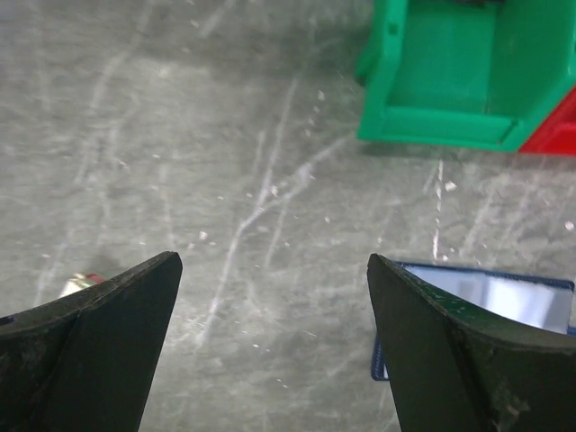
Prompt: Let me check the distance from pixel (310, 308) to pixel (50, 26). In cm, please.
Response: about 29.5cm

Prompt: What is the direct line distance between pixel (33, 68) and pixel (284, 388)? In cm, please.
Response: about 32.3cm

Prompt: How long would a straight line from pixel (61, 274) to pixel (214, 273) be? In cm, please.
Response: about 12.2cm

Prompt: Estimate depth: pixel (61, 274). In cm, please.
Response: about 28.0cm

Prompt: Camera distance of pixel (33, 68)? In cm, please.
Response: about 26.3cm

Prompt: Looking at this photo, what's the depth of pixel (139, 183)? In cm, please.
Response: about 27.6cm

